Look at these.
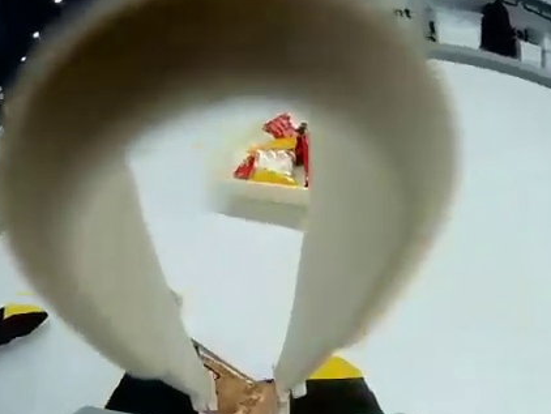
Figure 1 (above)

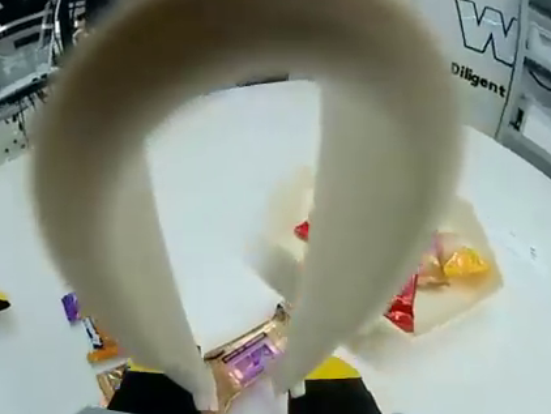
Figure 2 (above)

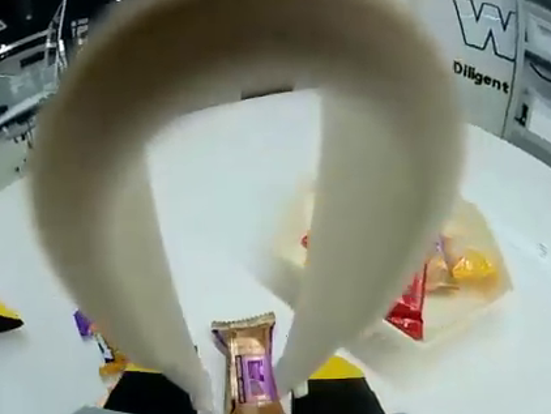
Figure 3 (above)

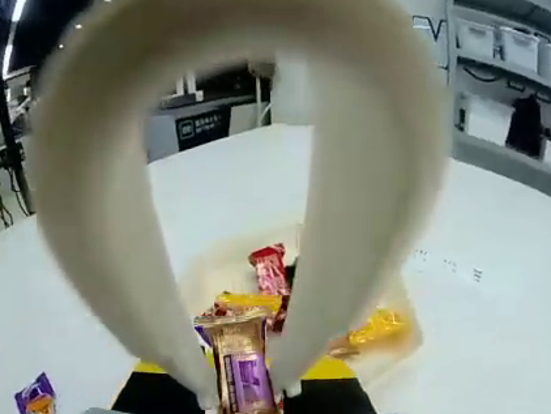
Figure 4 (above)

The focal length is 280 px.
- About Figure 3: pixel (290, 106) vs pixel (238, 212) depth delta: 15 in
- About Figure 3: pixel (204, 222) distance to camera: 10 in
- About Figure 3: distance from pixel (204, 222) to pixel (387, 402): 9 in
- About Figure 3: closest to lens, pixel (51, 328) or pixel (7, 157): pixel (51, 328)
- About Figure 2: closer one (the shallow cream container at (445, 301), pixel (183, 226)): the shallow cream container at (445, 301)
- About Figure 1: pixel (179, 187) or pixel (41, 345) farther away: pixel (179, 187)
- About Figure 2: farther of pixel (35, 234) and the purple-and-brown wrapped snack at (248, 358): pixel (35, 234)
